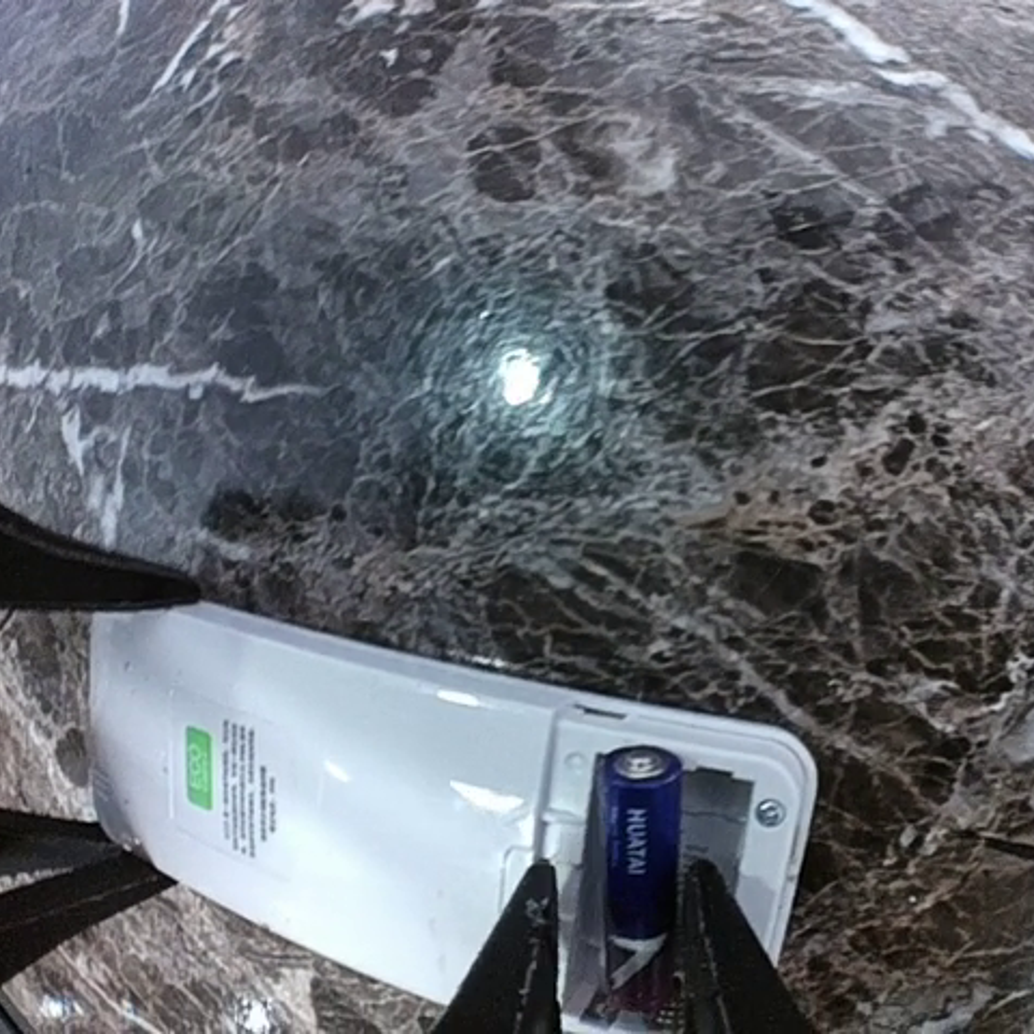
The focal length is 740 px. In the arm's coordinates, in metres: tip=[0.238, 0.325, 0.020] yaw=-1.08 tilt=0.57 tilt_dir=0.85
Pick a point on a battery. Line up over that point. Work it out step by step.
Battery: pixel (636, 862)
Spot straight below the gripper: (622, 893)
Error right in the picture ~ 0.005 m
Error up in the picture ~ 0.009 m
Picture right, in the arm's axes = (cos(yaw), sin(yaw)) = (cos(-1.08), sin(-1.08)) = (0.471, -0.882)
Picture up, in the arm's axes = (-sin(yaw), cos(yaw)) = (0.882, 0.471)
Move = error right * picture right + error up * picture up = 0.005 * (0.471, -0.882) + 0.009 * (0.882, 0.471) = (0.010, 0.000) m
Goal = tip + move = (0.238, 0.325) + (0.010, 0.000) = (0.248, 0.325) m
Length of the move = sqrt(0.010**2 + 0.000**2) = 0.010 m
Already lined up (within 0.02 m)? 0.010 < 0.02, so yes
